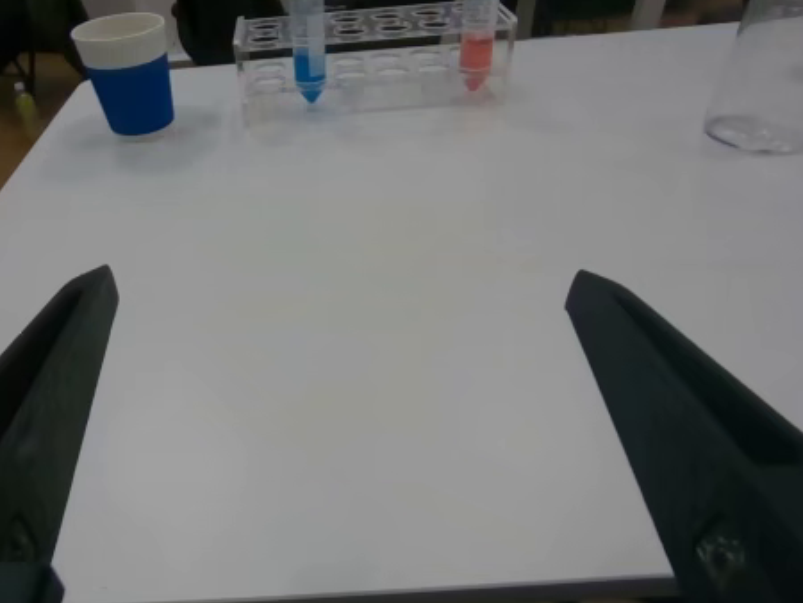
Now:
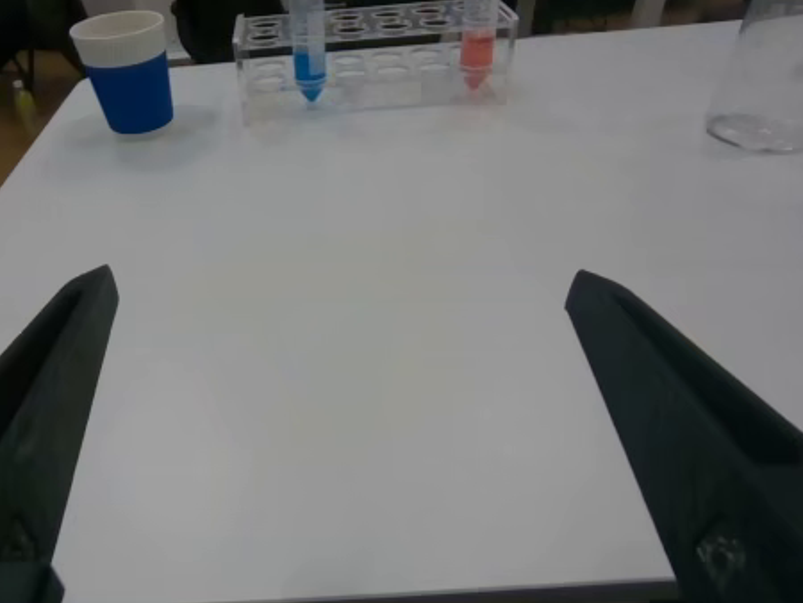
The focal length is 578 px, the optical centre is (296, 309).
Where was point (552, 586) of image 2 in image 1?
[550, 583]
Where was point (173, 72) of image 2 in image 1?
[174, 73]
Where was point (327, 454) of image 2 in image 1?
[327, 452]
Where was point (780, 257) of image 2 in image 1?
[778, 258]
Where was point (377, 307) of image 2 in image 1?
[377, 307]
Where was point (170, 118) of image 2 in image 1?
[171, 120]
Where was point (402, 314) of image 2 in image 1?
[401, 314]
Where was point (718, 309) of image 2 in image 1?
[716, 309]
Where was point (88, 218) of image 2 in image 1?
[89, 219]
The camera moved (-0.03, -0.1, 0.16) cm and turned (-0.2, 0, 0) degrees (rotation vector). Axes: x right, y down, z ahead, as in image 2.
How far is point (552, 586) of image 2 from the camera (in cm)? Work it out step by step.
In image 1: (550, 583)
Lens distortion: small
With the camera's turn undone = (550, 583) rotated by (0.2, 0, 0) degrees = (550, 581)
Disparity in y = 581 − 586 = -5 px, too small to triangulate
Depth by eye ≈ 21.1 cm
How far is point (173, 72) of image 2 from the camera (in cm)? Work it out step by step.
In image 1: (174, 73)
Lens distortion: small
With the camera's turn undone = (174, 73) rotated by (0.2, 0, 0) degrees = (174, 71)
Disparity in x = 174 − 173 = 1 px, too small to triangulate
Depth by eye ≈ 61.9 cm
